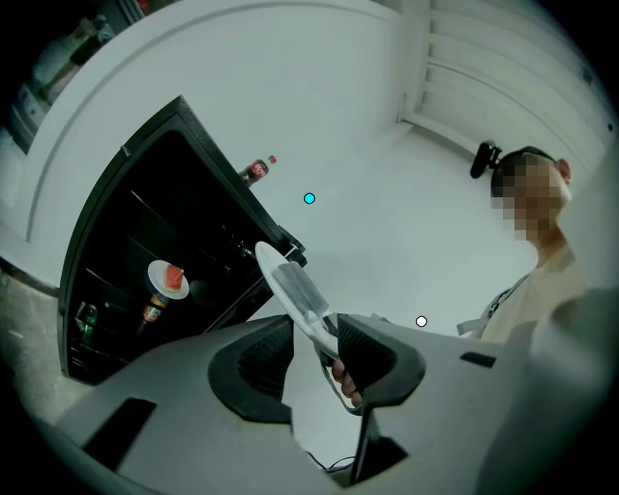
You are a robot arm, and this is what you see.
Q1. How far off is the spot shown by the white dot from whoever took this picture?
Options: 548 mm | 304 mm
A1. 548 mm

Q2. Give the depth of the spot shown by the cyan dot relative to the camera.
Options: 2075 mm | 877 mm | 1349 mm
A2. 877 mm

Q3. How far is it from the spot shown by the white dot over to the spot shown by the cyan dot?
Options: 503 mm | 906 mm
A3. 906 mm

